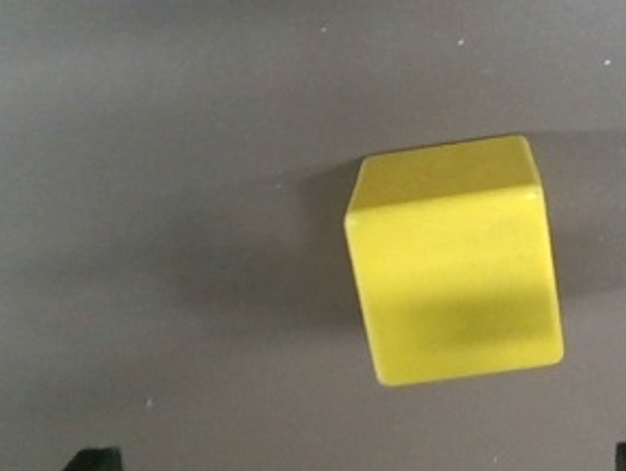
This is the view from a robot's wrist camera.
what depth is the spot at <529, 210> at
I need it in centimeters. In camera coordinates, the spot at <529, 210> has a depth of 19.9 centimeters.
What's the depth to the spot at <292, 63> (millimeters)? The z-distance from the camera to the spot at <292, 63> is 243 millimeters.
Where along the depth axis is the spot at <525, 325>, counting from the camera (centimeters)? The spot at <525, 325> sits 21.1 centimeters from the camera.
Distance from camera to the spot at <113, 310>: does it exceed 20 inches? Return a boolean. false
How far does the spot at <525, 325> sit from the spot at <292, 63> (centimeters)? The straight-line distance between the spot at <292, 63> and the spot at <525, 325> is 10.0 centimeters.
